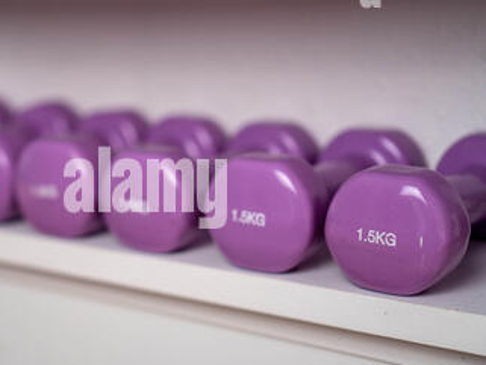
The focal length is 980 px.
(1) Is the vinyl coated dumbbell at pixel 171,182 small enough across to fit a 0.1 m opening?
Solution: yes
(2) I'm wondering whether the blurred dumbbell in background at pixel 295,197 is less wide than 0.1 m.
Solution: yes
